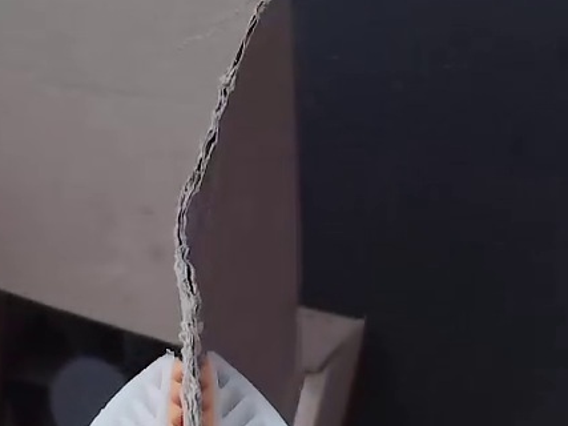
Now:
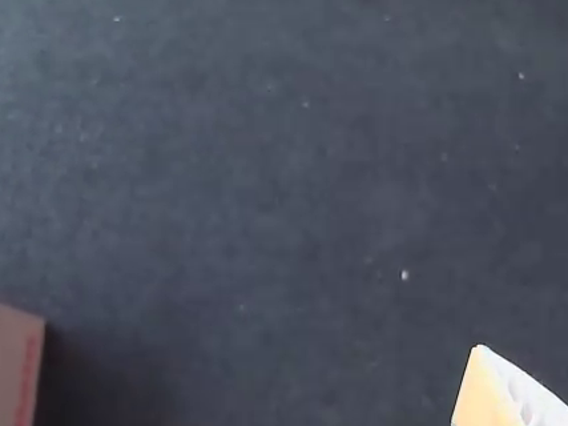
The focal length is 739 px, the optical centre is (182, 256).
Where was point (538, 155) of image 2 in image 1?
out of view
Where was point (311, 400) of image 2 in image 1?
out of view
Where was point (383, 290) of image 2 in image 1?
out of view
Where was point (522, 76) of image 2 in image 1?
out of view
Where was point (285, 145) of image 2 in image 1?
out of view
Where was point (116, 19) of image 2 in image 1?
out of view
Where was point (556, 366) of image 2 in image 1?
out of view
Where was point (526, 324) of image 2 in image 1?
out of view
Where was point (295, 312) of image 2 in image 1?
out of view
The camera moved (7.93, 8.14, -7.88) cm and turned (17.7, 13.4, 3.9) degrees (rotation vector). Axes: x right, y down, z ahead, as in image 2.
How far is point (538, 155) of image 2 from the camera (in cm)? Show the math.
Match in image 1: out of view, so can't triangulate
Estimated depth ≈ 32.3 cm
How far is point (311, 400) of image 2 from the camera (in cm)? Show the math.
Match in image 1: out of view, so can't triangulate
Estimated depth ≈ 31.7 cm
